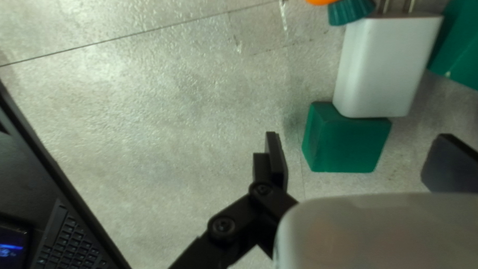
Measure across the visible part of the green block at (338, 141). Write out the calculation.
True span ≈ 4.7 cm
Edges: (304, 132), (380, 153)
Span in pixels = √((380 - 304)² + (153 - 132)²) = 79 px
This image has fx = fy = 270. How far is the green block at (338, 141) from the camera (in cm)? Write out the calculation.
Distance from the camera = focal length × true span / span in pixels = 270 × 4.7 / 79 = 16.1 cm
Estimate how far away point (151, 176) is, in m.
0.199
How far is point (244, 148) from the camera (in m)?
0.189
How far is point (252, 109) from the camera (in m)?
0.174
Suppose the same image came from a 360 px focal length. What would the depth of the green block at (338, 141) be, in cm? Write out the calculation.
Distance from the camera = focal length × true span / span in pixels = 360 × 4.7 / 79 = 21.4 cm
